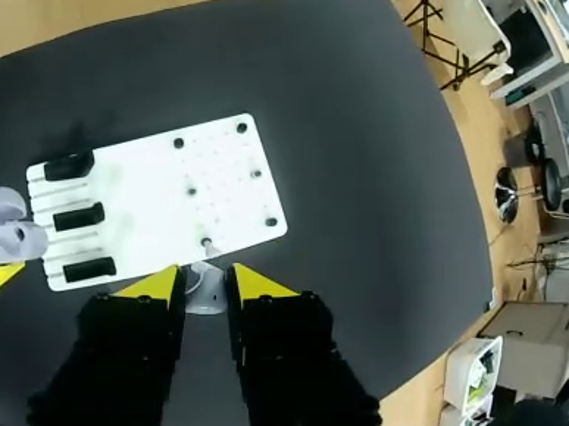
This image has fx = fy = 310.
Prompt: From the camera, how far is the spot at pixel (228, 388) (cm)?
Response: Around 35.4 centimetres.

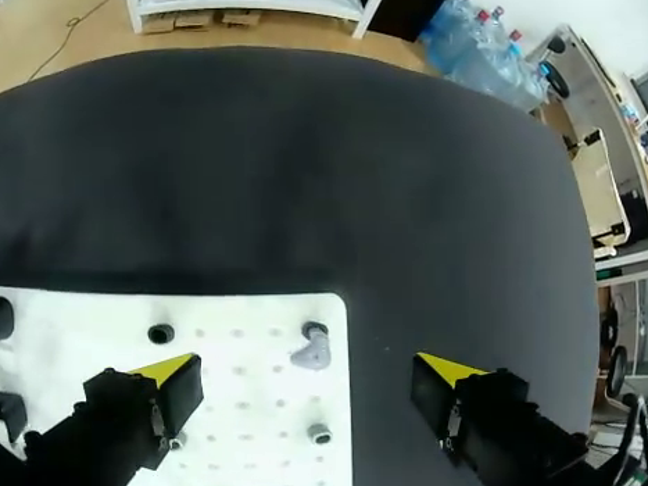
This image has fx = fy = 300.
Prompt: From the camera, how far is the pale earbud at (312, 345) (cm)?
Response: Around 13.7 centimetres.

